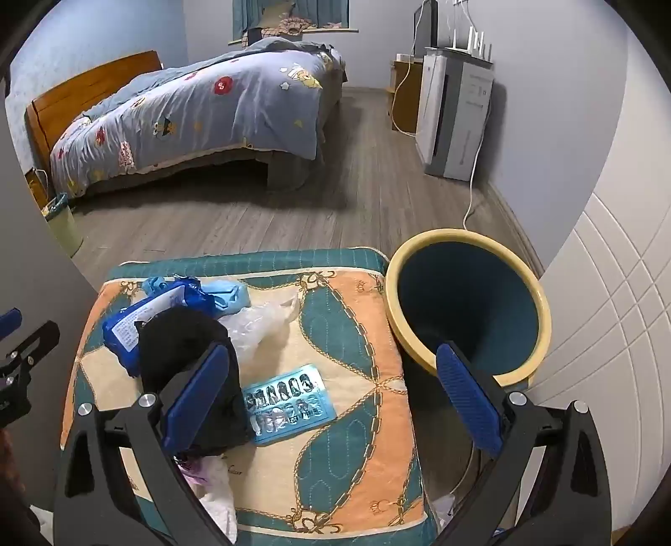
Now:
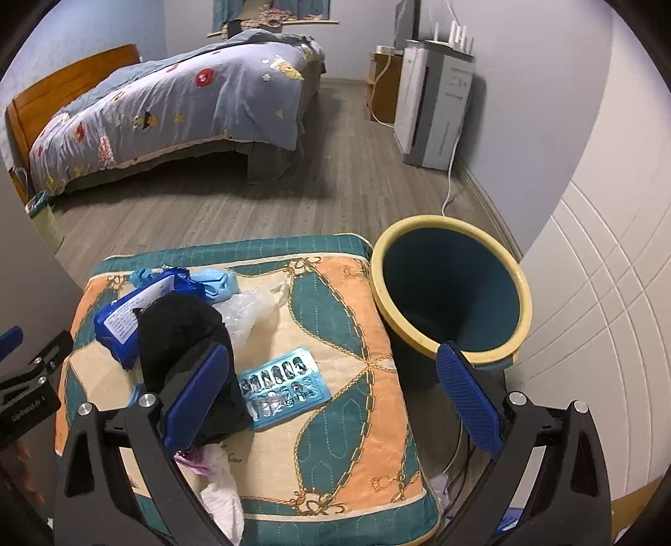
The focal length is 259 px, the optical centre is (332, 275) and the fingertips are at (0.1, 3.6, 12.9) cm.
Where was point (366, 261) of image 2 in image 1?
[381, 276]
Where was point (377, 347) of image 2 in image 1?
[387, 367]
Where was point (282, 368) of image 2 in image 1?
[288, 385]
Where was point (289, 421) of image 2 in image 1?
[292, 438]
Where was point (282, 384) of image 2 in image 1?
[287, 401]
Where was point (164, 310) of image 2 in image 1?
[169, 322]
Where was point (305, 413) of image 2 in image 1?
[308, 431]
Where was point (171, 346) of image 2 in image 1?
[175, 359]
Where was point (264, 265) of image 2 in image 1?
[277, 278]
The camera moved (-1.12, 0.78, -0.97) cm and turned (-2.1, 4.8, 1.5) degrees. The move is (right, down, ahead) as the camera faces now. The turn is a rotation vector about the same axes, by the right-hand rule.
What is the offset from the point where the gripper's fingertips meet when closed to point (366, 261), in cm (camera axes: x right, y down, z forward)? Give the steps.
Match in image 1: (381, 276)
Lens distortion: small
Corrected for the turn = (381, 276) rotated by (2.1, -4.8, -1.5) degrees = (359, 266)
Parallax in x = 359 - 366 = -7 px, too small to triangulate
Estimated depth ≈ 37.6 cm
Right of the camera = (x - centre x) · depth / focal length = (366 - 332) · 37.6 / 259 = 4.9 cm
Down from the camera = (y - centre y) · depth / focal length = (261 - 275) · 37.6 / 259 = -2.0 cm
From the fingertips = (right, down, depth) - fingertips = (4.9, -2.0, 37.6) - (0.1, 3.6, 12.9) = (4.8, -5.6, 24.7) cm
Between the fingers? no
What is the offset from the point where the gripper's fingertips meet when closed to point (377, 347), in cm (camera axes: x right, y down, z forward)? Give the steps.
Match in image 1: (387, 367)
Lens distortion: too large to triangulate
Estimated depth ≈ 28.8 cm
Right of the camera ≈ 5.2 cm
Down from the camera ≈ 8.4 cm
From the fingertips = (right, down, depth) - fingertips = (5.2, 8.4, 28.8) - (0.1, 3.6, 12.9) = (5.1, 4.8, 15.9) cm
Between the fingers? no
